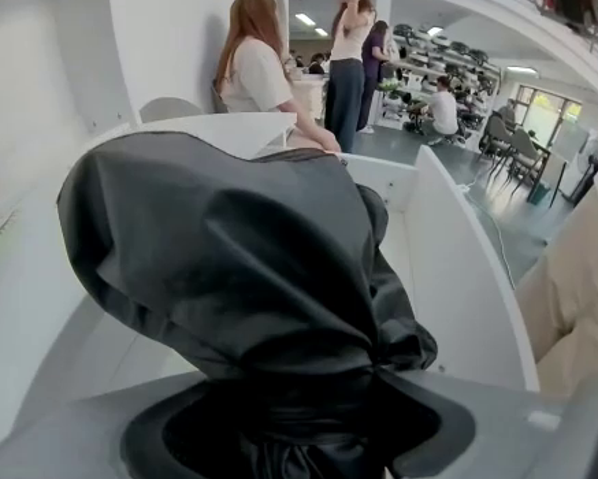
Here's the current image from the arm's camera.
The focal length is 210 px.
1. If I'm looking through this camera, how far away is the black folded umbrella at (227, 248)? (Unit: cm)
6.5
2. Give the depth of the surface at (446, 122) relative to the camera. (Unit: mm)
2841
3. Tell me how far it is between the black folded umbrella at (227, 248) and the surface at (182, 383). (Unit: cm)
6.7
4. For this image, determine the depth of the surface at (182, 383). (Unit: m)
0.071
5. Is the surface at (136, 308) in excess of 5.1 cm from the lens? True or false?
true
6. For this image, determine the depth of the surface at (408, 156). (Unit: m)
2.532
